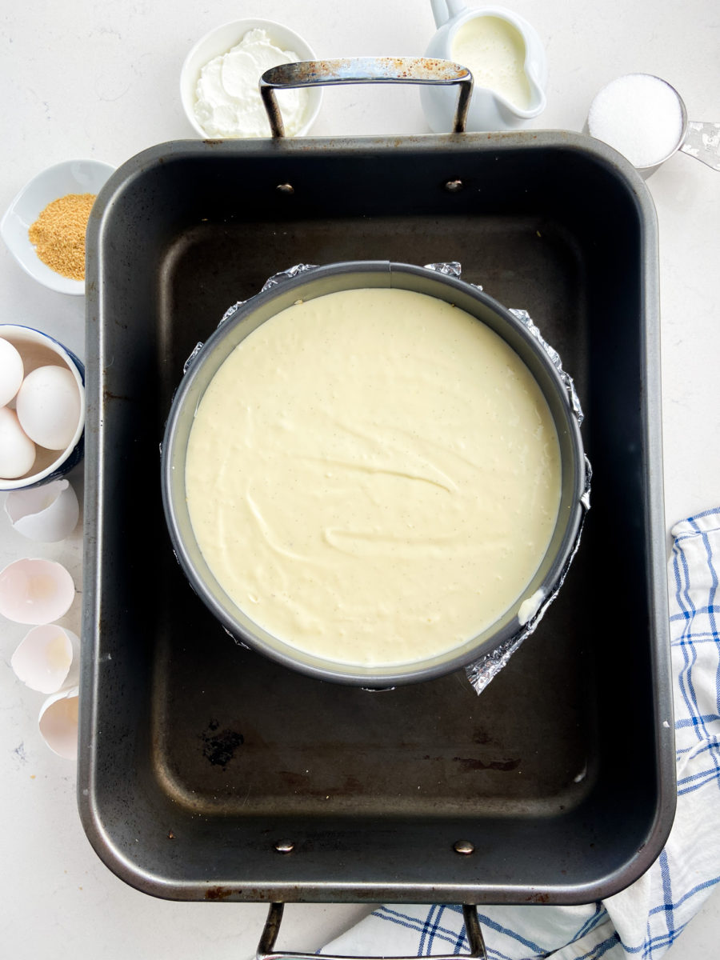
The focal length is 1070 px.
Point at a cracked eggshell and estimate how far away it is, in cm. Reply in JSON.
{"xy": [61, 723], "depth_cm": 66.9}
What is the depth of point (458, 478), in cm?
59.7
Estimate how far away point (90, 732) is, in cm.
58.1
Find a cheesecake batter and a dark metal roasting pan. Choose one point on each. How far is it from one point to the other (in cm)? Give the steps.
Cheesecake batter: at (373, 476), depth ≈ 59.8 cm
Dark metal roasting pan: at (344, 748), depth ≈ 64.6 cm
Offset across the image ≈ 16.5 cm
Depth offset = 64.6 − 59.8 = 4.8 cm
Total distance = √(offset across the image² + depth offset²) = √(16.5² + 4.8²) = 17.2 cm
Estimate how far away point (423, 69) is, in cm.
55.5
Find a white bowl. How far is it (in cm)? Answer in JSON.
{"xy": [226, 44], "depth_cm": 69.0}
